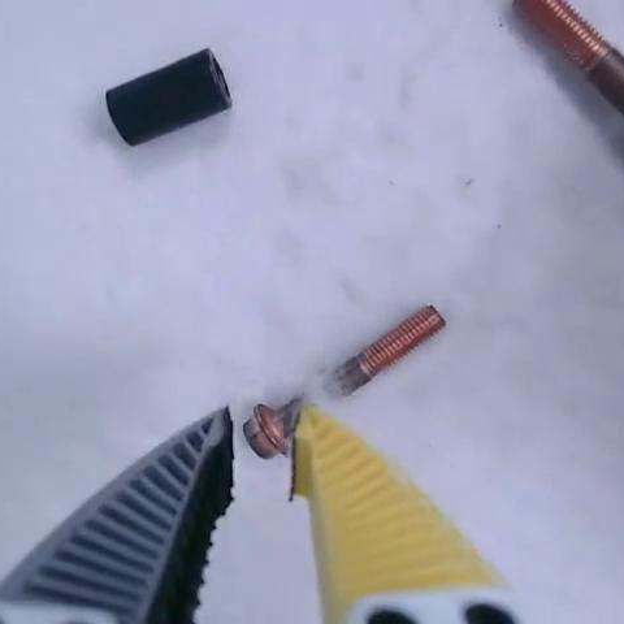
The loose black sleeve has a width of 17 millimetres.
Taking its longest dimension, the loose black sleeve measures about 33 millimetres.
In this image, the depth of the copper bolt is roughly 179 millimetres.
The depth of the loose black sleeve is 160 millimetres.
